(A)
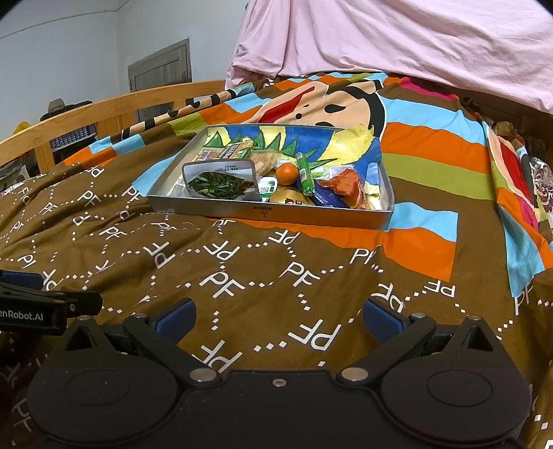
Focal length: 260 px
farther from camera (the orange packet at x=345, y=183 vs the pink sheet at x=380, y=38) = pink sheet
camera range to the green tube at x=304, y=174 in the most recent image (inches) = 14.3
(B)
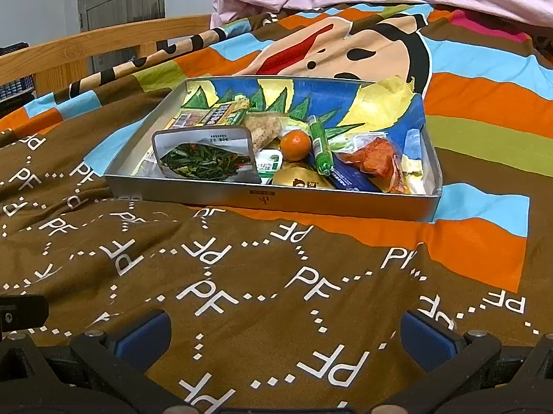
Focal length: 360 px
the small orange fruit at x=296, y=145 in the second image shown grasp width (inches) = 1.3
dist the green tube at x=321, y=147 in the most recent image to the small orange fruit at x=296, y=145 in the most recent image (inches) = 1.1
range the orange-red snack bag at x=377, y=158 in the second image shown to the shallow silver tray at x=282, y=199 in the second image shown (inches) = 4.4
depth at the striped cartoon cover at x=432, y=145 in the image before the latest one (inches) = 16.2
